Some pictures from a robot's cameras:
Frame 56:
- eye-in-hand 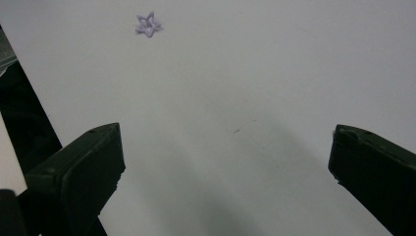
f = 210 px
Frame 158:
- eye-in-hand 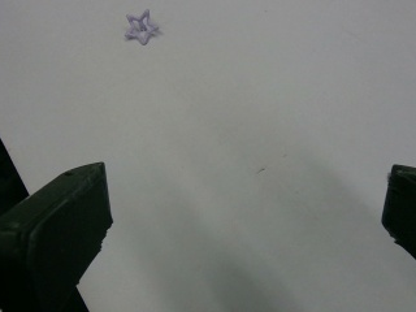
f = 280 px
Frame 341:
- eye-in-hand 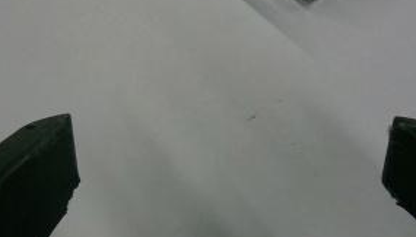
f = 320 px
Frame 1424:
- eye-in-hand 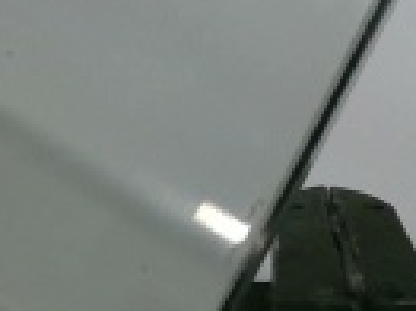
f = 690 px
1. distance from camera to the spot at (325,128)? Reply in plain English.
The distance between the lens and the spot at (325,128) is 17.0 cm.
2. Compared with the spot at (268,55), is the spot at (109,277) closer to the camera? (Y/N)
Y
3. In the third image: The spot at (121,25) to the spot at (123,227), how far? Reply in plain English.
The vector from the spot at (121,25) to the spot at (123,227) has a length of 12.2 cm.
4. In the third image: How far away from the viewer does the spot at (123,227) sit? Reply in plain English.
From where the picture was taken, the spot at (123,227) is about 15.1 cm away.
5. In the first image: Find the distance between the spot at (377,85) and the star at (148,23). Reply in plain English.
The vector from the spot at (377,85) to the star at (148,23) has a length of 24.9 cm.
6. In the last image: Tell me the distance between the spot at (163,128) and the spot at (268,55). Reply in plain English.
The Euclidean distance from the spot at (163,128) to the spot at (268,55) measures 3.4 cm.
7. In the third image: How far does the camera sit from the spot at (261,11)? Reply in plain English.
Along the camera's viewing axis, the spot at (261,11) is 20.3 cm out.
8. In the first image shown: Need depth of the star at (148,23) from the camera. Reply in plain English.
The camera sees the star at (148,23) at a depth of 25.1 cm.
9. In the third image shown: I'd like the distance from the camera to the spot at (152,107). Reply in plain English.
From the lens, the spot at (152,107) is about 17.6 cm away.
